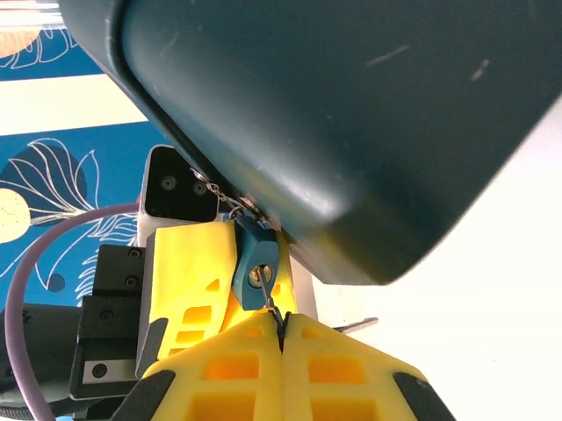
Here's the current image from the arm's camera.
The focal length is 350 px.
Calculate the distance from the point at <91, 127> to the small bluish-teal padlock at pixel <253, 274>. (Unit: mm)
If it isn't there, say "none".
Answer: 714 mm.
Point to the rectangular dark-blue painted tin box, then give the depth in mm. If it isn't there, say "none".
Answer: <351, 115>, 44 mm
